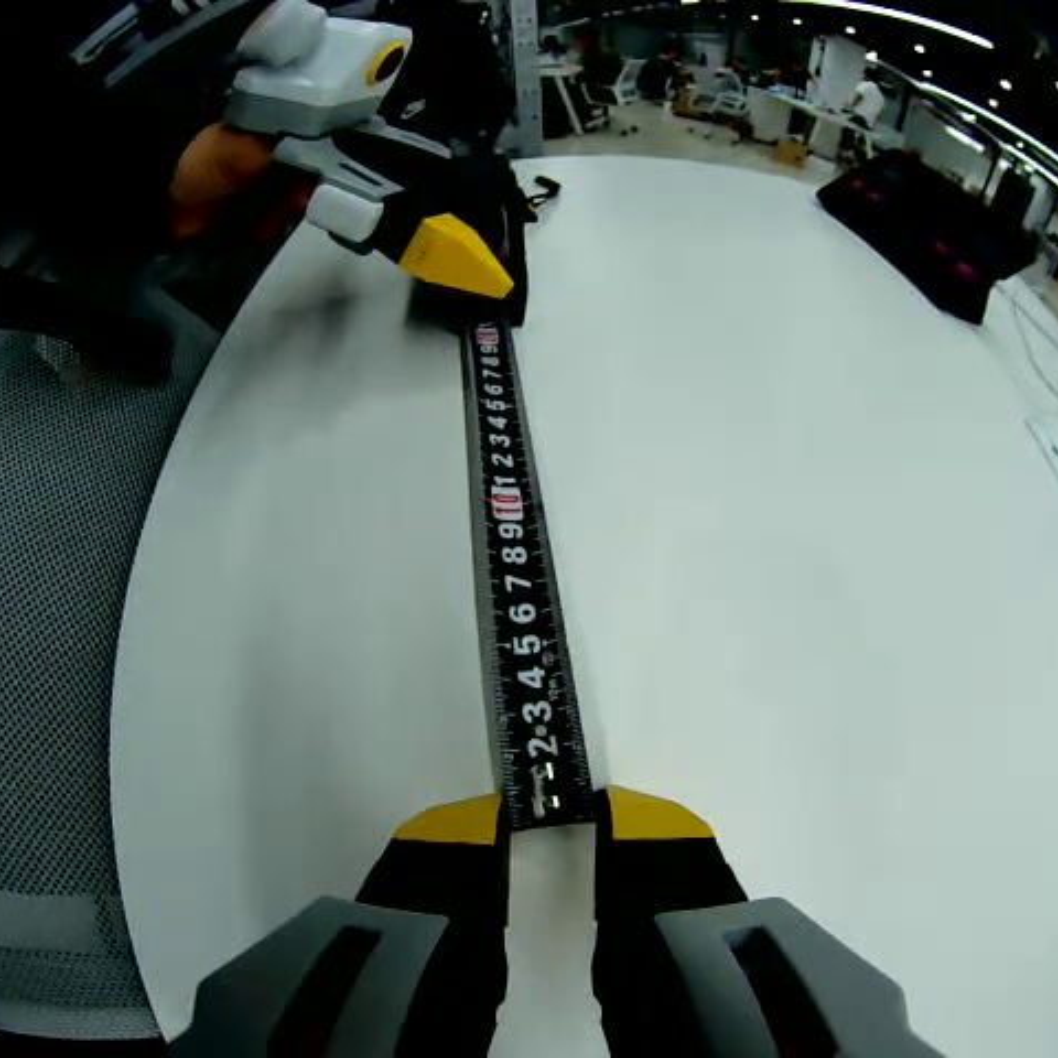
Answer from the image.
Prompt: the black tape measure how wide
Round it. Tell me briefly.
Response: The black tape measure measures 2 cm across.

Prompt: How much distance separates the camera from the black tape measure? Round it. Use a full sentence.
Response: As far as I can tell, the black tape measure is 10 cm from the camera.

